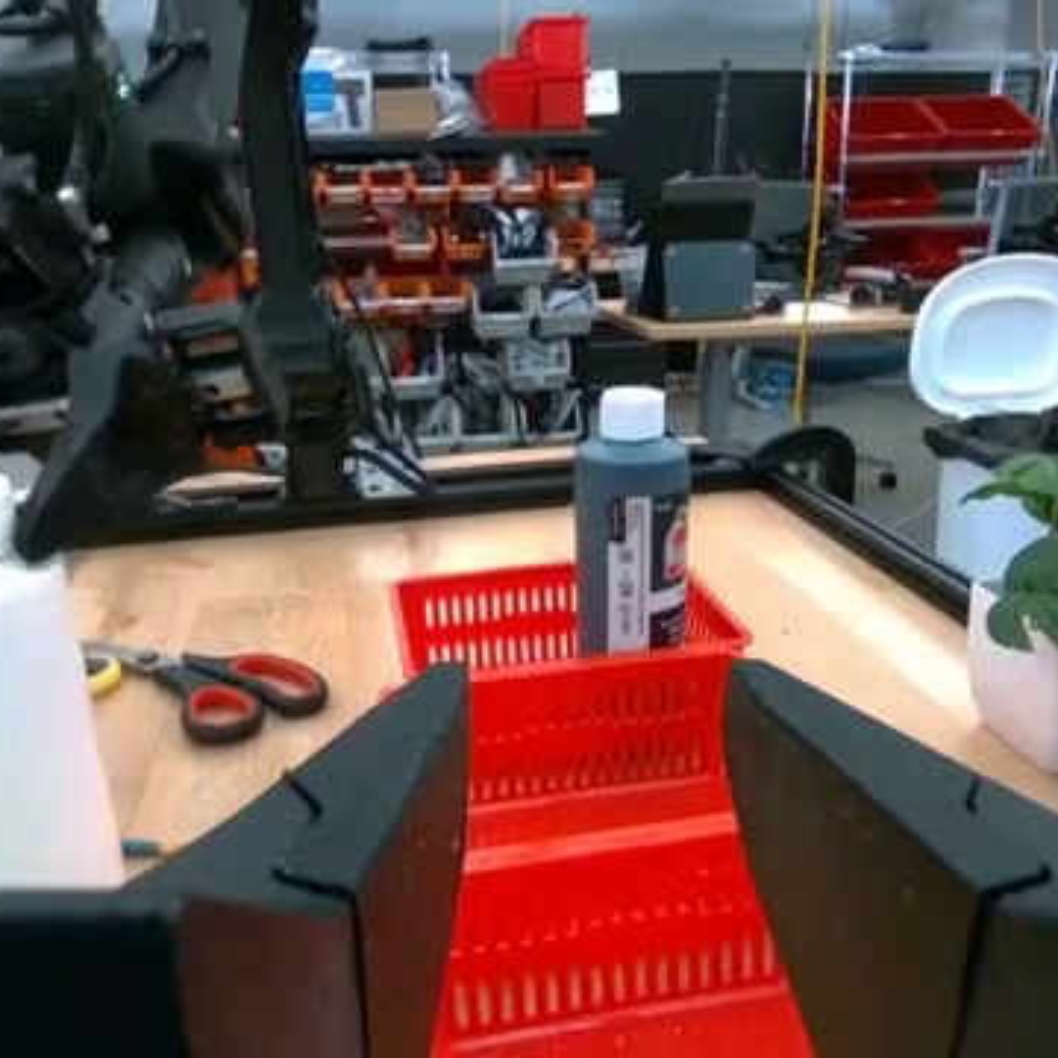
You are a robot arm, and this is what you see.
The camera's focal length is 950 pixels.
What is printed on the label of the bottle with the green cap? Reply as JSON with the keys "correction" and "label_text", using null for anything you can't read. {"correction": "The bottle's cap is white, not green.", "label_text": null}
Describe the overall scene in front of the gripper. Two dark gripper jaws reach over a light wooden table, with red plastic baskets and other items on it. Behind the table is a cluttered workshop with shelves of orange, grey and red bins, a desk and black robotic equipment on the left. A leafy plant in a light pot stands at the right edge.
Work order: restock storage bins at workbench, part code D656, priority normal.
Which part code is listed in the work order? D656
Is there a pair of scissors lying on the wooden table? Yes, on the left side.
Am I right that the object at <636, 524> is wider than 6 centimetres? No.
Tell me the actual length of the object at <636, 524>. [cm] 11.4
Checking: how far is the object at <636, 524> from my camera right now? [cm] 38.1
